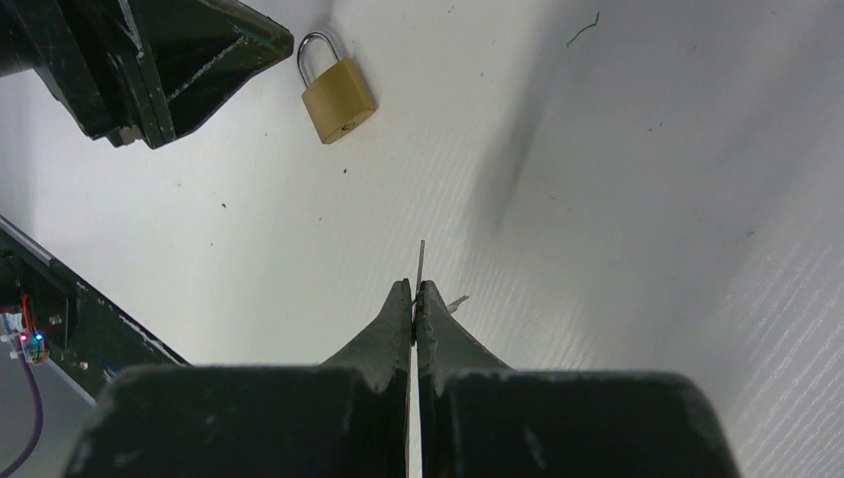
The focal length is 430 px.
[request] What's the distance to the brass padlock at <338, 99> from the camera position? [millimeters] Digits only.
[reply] 225
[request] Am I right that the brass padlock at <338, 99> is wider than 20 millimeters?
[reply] Yes.
